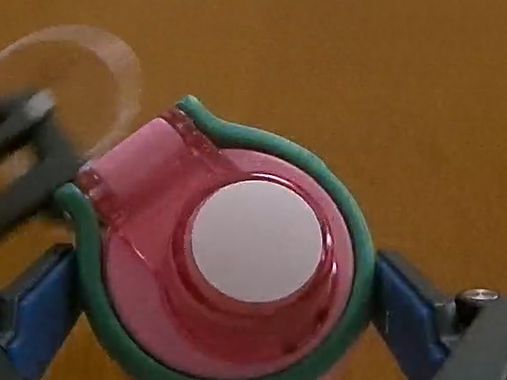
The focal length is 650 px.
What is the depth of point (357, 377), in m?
0.311
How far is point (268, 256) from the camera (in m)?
0.123
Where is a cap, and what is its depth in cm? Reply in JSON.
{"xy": [220, 246], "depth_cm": 12.3}
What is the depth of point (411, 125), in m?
0.386
